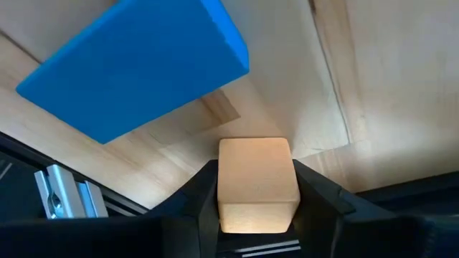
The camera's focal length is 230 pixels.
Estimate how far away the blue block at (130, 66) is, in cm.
6.1
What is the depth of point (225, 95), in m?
0.084
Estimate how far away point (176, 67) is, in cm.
6.0
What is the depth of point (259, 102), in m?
0.087
